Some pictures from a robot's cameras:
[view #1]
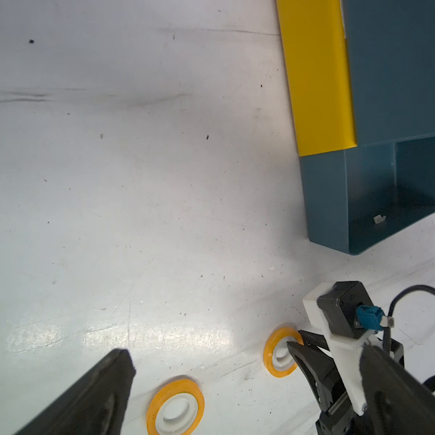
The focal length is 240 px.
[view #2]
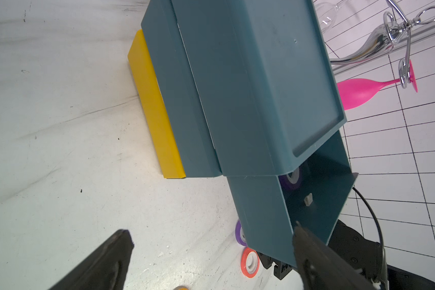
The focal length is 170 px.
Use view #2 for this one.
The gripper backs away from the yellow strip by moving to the right.
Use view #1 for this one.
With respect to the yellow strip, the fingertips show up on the left side of the frame.
